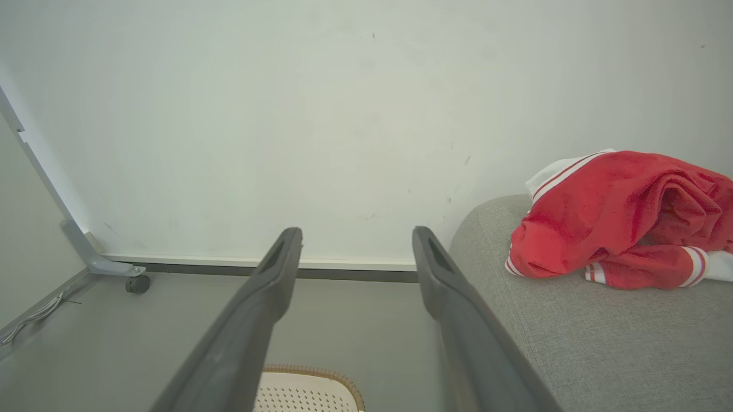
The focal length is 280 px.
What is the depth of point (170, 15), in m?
0.528
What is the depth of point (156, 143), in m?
0.682
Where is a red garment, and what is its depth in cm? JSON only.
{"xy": [630, 216], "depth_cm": 24.1}
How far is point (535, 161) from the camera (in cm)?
56.5
